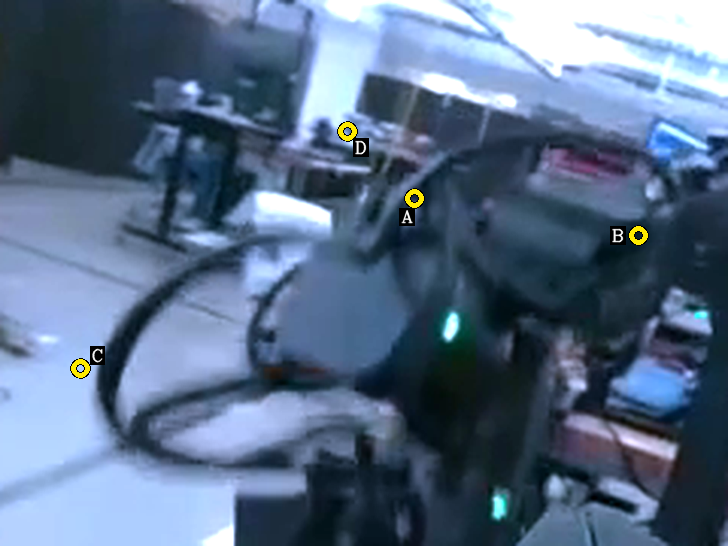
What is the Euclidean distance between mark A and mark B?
11 centimeters

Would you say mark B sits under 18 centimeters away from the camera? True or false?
false

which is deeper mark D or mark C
mark D

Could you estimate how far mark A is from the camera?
36 centimeters

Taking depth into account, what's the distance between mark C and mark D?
213 centimeters

